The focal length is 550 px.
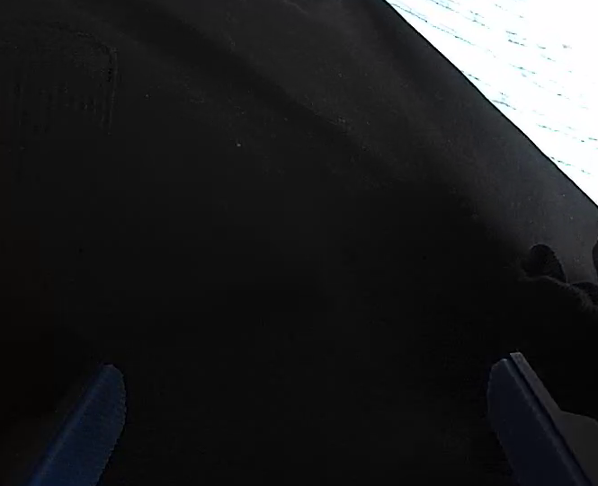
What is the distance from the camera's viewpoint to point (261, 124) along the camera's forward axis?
0.554 feet

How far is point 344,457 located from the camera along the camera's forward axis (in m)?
0.143

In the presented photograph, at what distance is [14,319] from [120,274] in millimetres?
30

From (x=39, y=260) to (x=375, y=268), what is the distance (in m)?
0.099

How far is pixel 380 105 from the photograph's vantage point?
197 millimetres

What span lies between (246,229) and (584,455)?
0.105m

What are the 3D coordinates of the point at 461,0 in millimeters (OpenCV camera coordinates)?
(105, -155, 322)

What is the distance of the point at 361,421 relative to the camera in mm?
150

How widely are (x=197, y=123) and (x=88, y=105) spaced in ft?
0.106

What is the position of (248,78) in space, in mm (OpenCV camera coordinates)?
(-16, -52, 171)

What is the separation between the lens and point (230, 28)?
0.173 meters

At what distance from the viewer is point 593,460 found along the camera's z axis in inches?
3.00

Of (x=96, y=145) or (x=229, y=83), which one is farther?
(x=229, y=83)

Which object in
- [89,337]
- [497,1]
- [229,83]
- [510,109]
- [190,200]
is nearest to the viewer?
[89,337]

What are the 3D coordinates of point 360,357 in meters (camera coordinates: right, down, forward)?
(0.018, 0.033, 0.158)

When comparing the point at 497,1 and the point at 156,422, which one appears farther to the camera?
the point at 497,1

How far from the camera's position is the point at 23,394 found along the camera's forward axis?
0.112 m

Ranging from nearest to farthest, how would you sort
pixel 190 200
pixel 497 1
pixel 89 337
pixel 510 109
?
pixel 89 337 < pixel 190 200 < pixel 510 109 < pixel 497 1

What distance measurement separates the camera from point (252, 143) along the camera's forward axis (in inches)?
6.46

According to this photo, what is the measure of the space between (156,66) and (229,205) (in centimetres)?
4.8

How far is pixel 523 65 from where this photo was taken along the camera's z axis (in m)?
0.326

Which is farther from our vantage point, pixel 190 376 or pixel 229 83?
pixel 229 83

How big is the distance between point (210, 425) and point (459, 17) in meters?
0.281
